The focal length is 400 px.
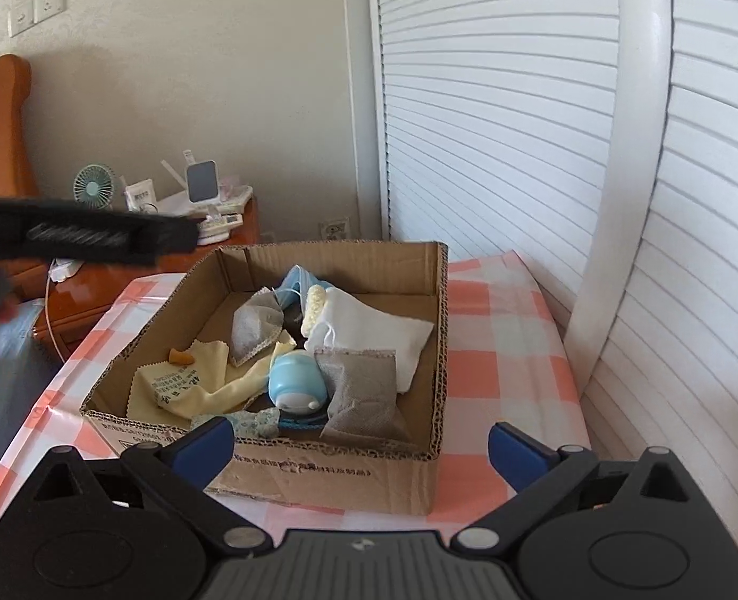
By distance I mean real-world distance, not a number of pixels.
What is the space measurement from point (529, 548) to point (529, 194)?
458 millimetres

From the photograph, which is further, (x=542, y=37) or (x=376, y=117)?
(x=376, y=117)

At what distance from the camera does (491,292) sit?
427 mm

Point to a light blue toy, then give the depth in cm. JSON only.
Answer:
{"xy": [294, 384], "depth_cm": 26.6}

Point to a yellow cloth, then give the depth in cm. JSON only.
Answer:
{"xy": [185, 387], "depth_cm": 31.1}

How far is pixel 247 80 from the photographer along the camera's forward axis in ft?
2.662

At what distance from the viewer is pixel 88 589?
36 millimetres

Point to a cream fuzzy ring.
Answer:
[313, 305]

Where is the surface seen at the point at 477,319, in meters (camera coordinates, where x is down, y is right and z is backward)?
(0.019, 0.109, -0.391)

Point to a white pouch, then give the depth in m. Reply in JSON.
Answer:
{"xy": [376, 334], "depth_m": 0.339}

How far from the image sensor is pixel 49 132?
2.239 feet

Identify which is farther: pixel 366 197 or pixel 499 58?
pixel 366 197

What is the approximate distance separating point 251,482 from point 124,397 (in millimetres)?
136

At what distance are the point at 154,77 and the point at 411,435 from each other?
94.2 centimetres

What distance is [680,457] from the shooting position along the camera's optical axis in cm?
22.6

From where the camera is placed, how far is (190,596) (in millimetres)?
41

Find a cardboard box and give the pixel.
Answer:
(429, 387)

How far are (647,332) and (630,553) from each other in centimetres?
28.0

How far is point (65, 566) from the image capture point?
0.038m

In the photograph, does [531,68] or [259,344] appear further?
[531,68]

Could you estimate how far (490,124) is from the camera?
484 millimetres

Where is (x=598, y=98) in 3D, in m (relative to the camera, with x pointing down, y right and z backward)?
(-0.190, 0.211, -0.287)
